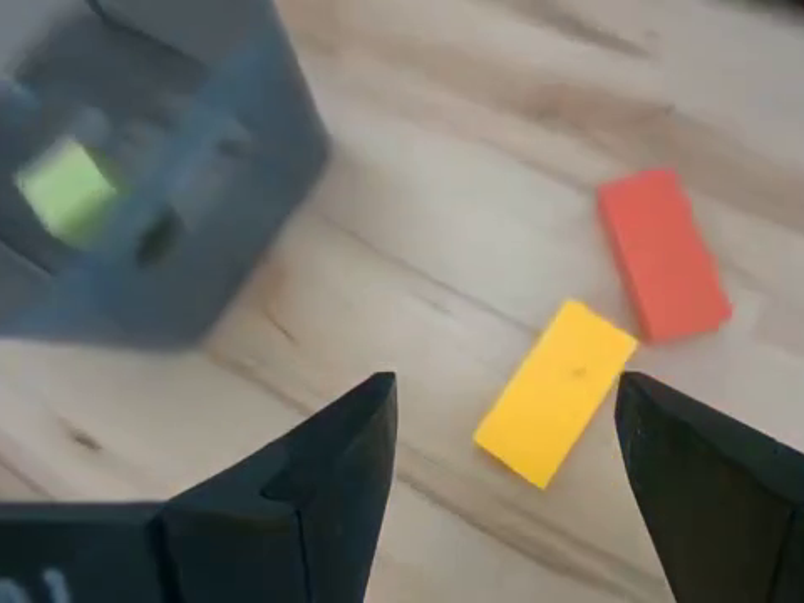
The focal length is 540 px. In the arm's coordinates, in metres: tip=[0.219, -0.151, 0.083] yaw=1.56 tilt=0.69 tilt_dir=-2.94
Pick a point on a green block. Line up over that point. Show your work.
Green block: at (66, 185)
Where the gripper would land: (528, 429)
Gap right in the picture ≈ -0.176 m
Gap up in the picture ≈ 0.092 m
Picture right, in the arm's axes = (cos(yaw), sin(yaw)) = (cos(1.56), sin(1.56)) = (0.011, 1.000)
Picture up, in the arm's axes = (-sin(yaw), cos(yaw)) = (-1.000, 0.011)
Move = gap right × picture right + gap up × picture up = -0.176 × (0.011, 1.000) + 0.092 × (-1.000, 0.011) = (-0.094, -0.175) m
Target = tip + move = (0.219, -0.151) + (-0.094, -0.175) = (0.125, -0.326) m
Length of the move = √((-0.094)² + (-0.175)²) = 0.199 m
Already lined up (within 0.02 m)? 0.199 ≥ 0.02, so no
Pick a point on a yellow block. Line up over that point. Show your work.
Yellow block: at (558, 392)
Where the gripper would land: (528, 429)
Gap right in the picture ≈ 0.010 m
Gap up in the picture ≈ 0.012 m
Picture right, in the arm's axes = (cos(yaw), sin(yaw)) = (cos(1.56), sin(1.56)) = (0.011, 1.000)
Picture up, in the arm's axes = (-sin(yaw), cos(yaw)) = (-1.000, 0.011)
Move = gap right × picture right + gap up × picture up = 0.010 × (0.011, 1.000) + 0.012 × (-1.000, 0.011) = (-0.012, 0.010) m
Target = tip + move = (0.219, -0.151) + (-0.012, 0.010) = (0.207, -0.141) m
Length of the move = √((-0.012)² + 0.010²) = 0.016 m
Already lined up (within 0.02 m)? 0.016 < 0.02, so yes
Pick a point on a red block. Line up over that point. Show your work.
Red block: at (665, 253)
Where the gripper would land: (528, 429)
Gap right in the picture ≈ 0.050 m
Gap up in the picture ≈ 0.061 m
Picture right, in the arm's axes = (cos(yaw), sin(yaw)) = (cos(1.56), sin(1.56)) = (0.011, 1.000)
Picture up, in the arm's axes = (-sin(yaw), cos(yaw)) = (-1.000, 0.011)
Move = gap right × picture right + gap up × picture up = 0.050 × (0.011, 1.000) + 0.061 × (-1.000, 0.011) = (-0.060, 0.051) m
Target = tip + move = (0.219, -0.151) + (-0.060, 0.051) = (0.159, -0.100) m
Length of the move = √((-0.060)² + 0.051²) = 0.079 m
Already lined up (within 0.02 m)? 0.079 ≥ 0.02, so no
